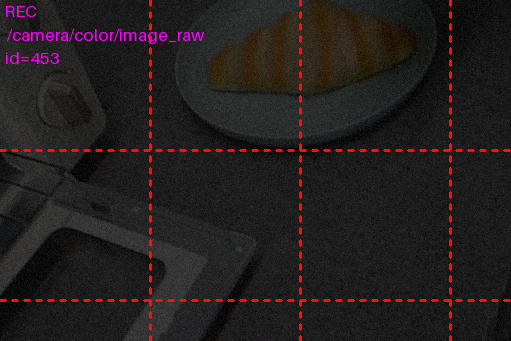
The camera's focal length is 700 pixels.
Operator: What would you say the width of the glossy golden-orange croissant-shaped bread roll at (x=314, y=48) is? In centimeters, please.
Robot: 6.5 cm.
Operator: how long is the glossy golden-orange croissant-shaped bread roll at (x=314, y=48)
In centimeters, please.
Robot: 14.3 cm.
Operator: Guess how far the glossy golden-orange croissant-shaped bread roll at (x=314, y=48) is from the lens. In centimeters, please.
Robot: 50.6 cm.
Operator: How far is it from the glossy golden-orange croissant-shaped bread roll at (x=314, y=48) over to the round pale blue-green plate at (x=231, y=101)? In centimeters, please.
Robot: 7.8 cm.
